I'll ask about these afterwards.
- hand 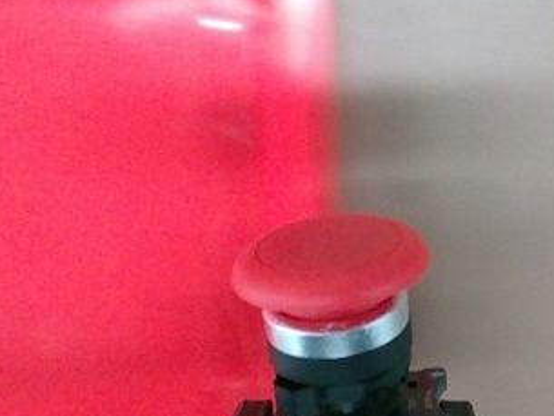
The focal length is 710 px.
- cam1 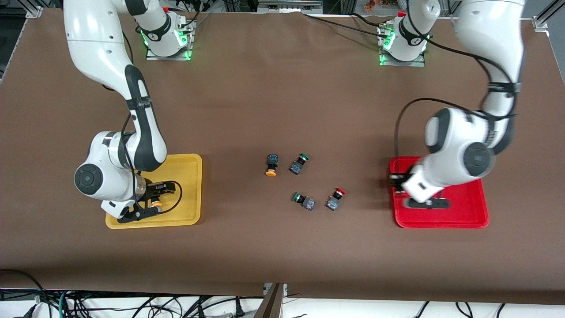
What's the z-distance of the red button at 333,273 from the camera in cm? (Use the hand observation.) About 13.8 cm
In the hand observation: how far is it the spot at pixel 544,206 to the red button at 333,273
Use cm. About 17.2 cm
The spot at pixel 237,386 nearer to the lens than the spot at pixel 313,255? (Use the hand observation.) Nope
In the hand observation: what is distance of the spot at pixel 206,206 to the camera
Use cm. About 28.6 cm
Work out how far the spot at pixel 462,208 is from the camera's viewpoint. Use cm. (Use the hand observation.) About 28.1 cm
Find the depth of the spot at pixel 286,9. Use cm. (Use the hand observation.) About 25.5 cm
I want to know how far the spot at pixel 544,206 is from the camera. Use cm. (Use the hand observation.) About 27.8 cm
